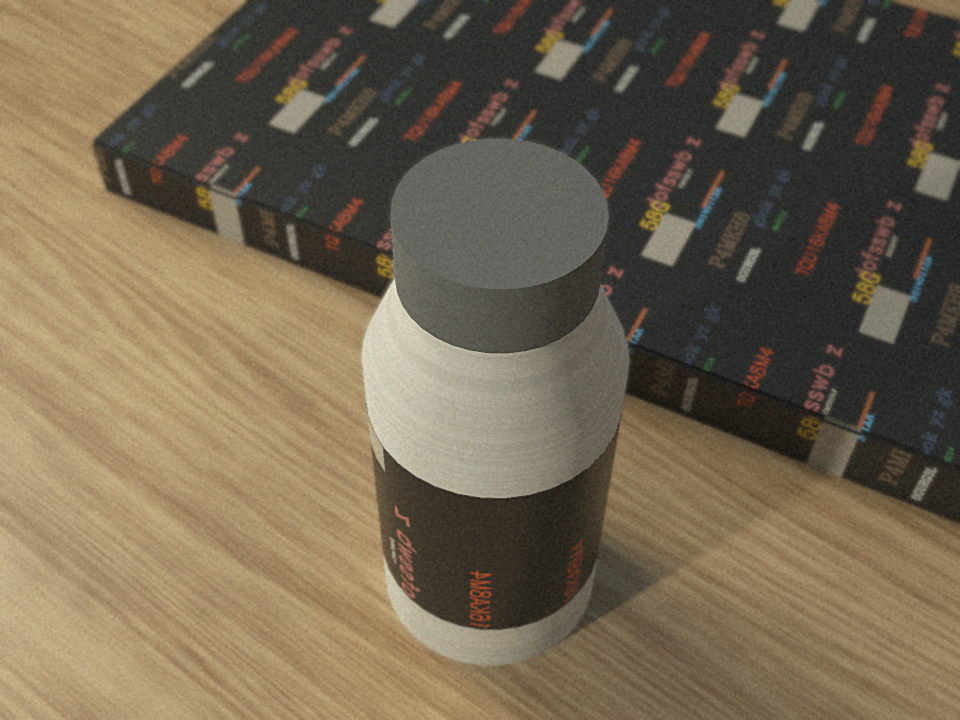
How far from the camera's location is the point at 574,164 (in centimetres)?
16.8

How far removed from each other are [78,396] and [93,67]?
12.3 centimetres

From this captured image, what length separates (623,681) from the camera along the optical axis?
0.731 ft

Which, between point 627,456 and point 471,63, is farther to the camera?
point 471,63

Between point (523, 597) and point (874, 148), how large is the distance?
0.160 m

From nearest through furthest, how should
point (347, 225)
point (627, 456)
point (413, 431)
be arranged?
point (413, 431)
point (627, 456)
point (347, 225)

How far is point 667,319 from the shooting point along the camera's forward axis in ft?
0.849

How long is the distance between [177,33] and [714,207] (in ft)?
0.572

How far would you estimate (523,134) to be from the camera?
29.8cm

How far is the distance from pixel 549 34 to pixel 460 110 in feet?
0.135

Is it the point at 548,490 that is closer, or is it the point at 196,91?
the point at 548,490

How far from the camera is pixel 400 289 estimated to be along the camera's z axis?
165mm

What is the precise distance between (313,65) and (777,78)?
0.408 ft

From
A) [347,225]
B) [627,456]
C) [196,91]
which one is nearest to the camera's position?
[627,456]

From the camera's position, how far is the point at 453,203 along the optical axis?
0.162m

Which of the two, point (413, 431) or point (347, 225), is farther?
point (347, 225)

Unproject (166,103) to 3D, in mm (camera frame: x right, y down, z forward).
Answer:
(-81, -67, 305)

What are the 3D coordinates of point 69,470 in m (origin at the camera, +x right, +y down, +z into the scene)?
(-0.088, 0.024, 0.252)

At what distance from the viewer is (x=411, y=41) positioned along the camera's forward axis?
0.323 m

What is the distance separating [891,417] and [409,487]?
112 millimetres

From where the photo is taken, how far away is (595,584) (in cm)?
23.6

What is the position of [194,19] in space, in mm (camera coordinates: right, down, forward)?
(-87, -103, 357)

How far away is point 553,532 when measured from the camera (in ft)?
0.628
